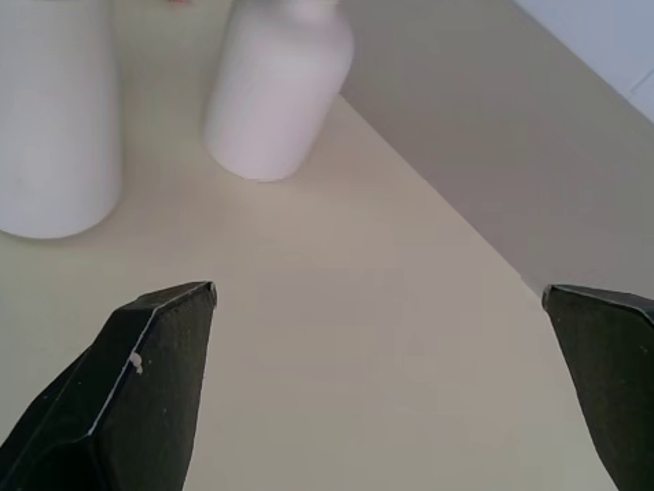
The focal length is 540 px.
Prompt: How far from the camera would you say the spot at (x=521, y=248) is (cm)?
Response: 47.8 centimetres

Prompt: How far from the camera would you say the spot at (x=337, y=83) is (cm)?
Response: 33.9 centimetres

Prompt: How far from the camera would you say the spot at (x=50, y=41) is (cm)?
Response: 21.6 centimetres

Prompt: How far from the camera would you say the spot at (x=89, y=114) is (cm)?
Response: 25.6 centimetres

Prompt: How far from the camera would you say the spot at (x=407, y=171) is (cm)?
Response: 47.3 centimetres

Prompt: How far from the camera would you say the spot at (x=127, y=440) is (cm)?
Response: 6.5 centimetres

